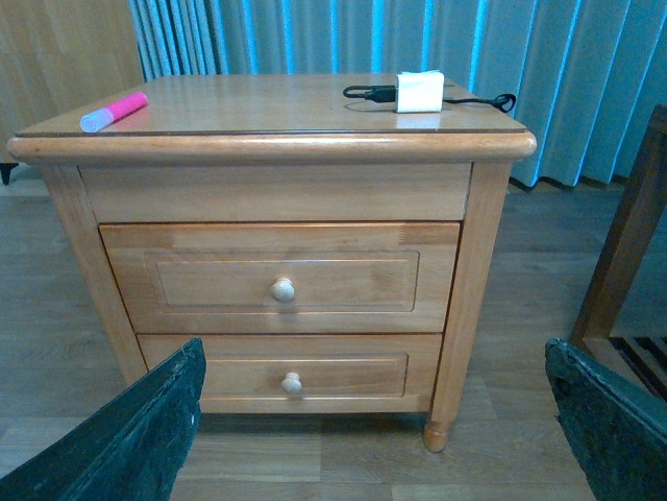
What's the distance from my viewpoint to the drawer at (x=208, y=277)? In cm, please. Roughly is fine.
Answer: 45 centimeters
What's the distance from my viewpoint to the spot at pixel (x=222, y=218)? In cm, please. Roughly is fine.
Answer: 42 centimeters
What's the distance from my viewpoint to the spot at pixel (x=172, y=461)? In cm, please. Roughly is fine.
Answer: 8 centimeters
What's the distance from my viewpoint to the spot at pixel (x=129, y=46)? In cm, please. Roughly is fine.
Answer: 121 centimeters
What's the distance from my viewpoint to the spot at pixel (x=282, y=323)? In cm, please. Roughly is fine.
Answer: 49 centimeters
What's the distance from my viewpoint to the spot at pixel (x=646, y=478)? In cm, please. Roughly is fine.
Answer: 7 centimeters
